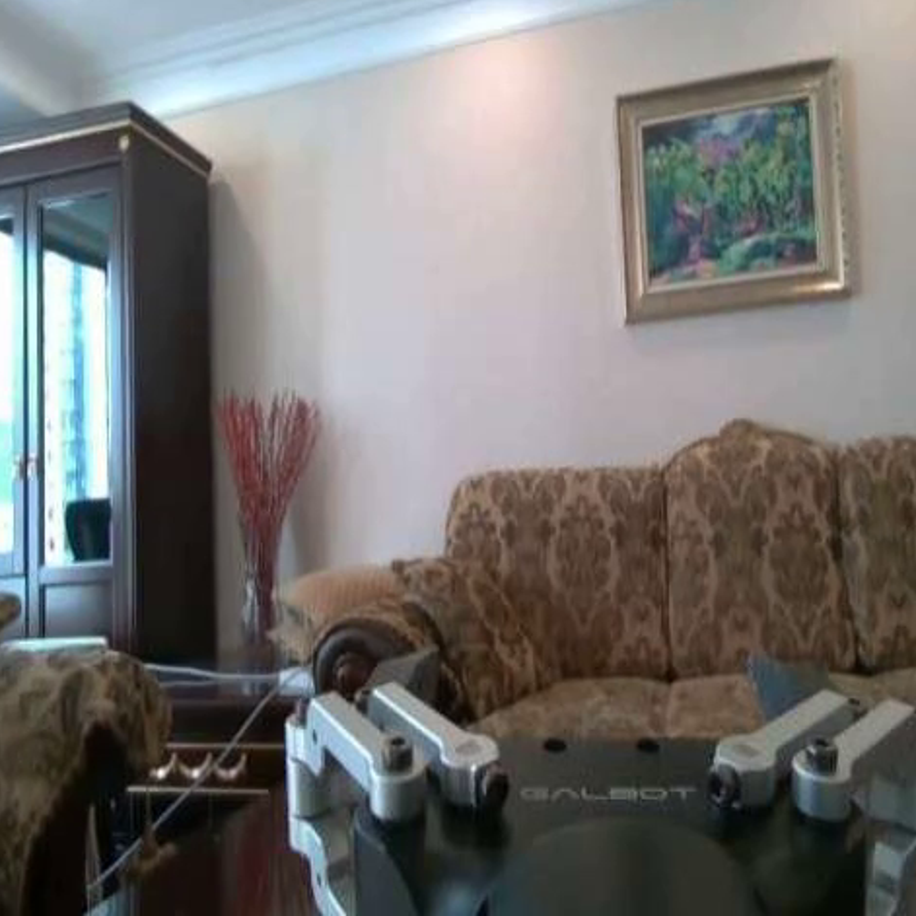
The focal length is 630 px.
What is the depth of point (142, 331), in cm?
232.0
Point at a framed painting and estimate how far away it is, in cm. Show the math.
Location: (732, 187)
Edge pixels: (621, 199), (844, 182)
Apparent size = √((844 − 621)² + (199 − 182)²) = 224 px
Physical size ≈ 77.5 cm
Distance = focal length × physical size ÷ apparent size = 630 × 77.5 ÷ 224 = 218.0 cm
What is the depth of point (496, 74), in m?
2.488
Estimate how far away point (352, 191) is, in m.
2.599
